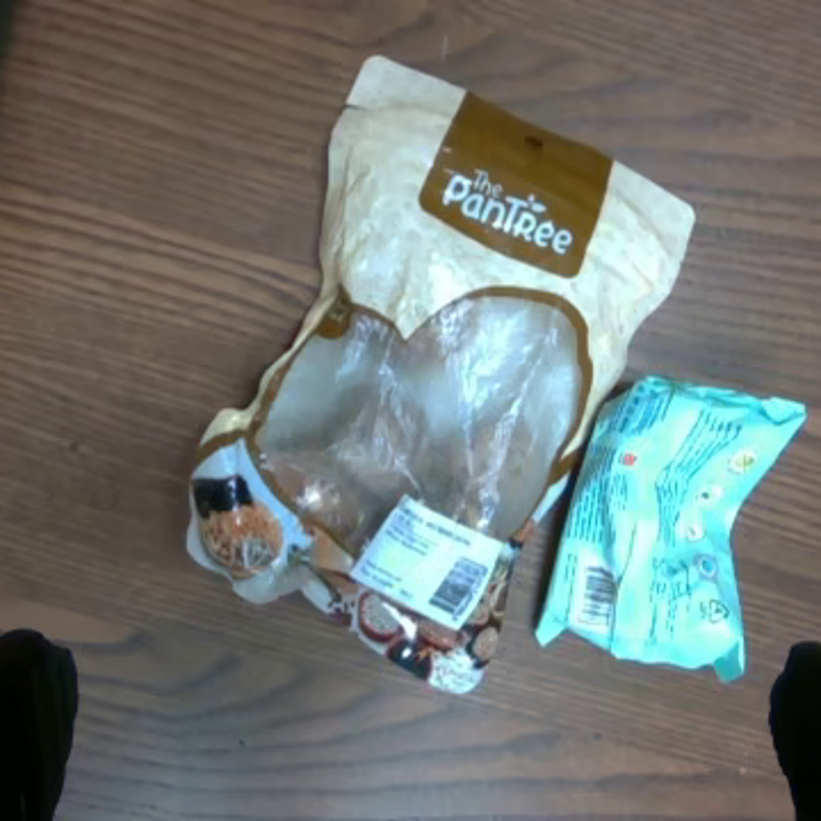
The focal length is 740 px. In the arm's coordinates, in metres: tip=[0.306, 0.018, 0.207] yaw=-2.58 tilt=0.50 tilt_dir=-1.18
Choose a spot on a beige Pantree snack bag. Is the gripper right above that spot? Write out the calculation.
Beige Pantree snack bag: at (377, 480)
Where the gripper would land: (367, 521)
Error right in the picture ≈ 0.002 m
Error up in the picture ≈ 0.015 m
Picture right, in the arm's axes = (cos(yaw), sin(yaw)) = (cos(-2.58), sin(-2.58)) = (-0.846, -0.533)
Picture up, in the arm's axes = (-sin(yaw), cos(yaw)) = (0.533, -0.846)
Move = error right × picture right + error up × picture up = 0.002 × (-0.846, -0.533) + 0.015 × (0.533, -0.846) = (0.006, -0.014) m
Goal = tip + move = (0.306, 0.018) + (0.006, -0.014) = (0.312, 0.004) m
Length of the move = √(0.006² + (-0.014)²) = 0.015 m
Lined up (within 0.02 m)? 0.015 < 0.02, so yes
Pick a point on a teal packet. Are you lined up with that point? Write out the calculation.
Teal packet: at (692, 441)
Where the gripper would land: (367, 521)
Error right in the picture ≈ 0.124 m
Error up in the picture ≈ 0.032 m
Picture right, in the arm's axes = (cos(yaw), sin(yaw)) = (cos(-2.58), sin(-2.58)) = (-0.846, -0.533)
Picture up, in the arm's axes = (-sin(yaw), cos(yaw)) = (0.533, -0.846)
Move = error right × picture right + error up × picture up = 0.124 × (-0.846, -0.533) + 0.032 × (0.533, -0.846) = (-0.088, -0.093) m
Goal = tip + move = (0.306, 0.018) + (-0.088, -0.093) = (0.218, -0.075) m
Length of the move = √((-0.088)² + (-0.093)²) = 0.128 m
Lined up (within 0.02 m)? 0.128 ≥ 0.02, so no
